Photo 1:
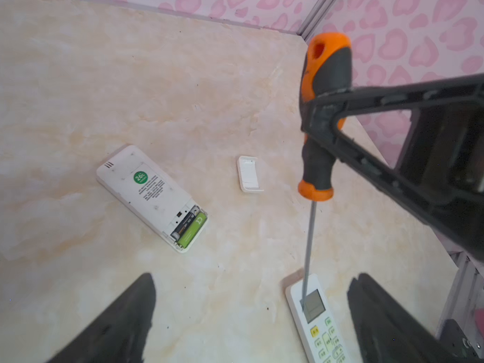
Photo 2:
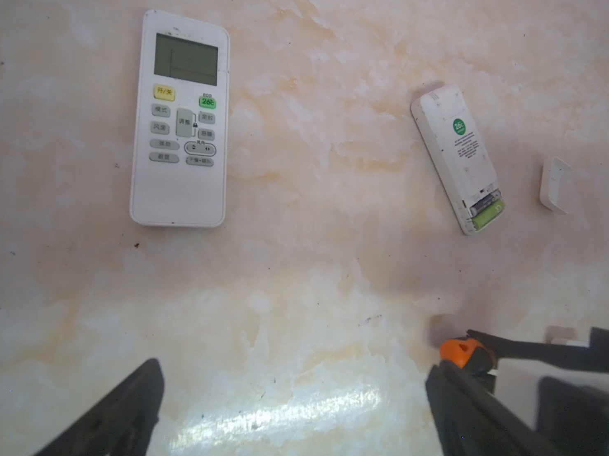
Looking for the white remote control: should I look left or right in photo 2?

right

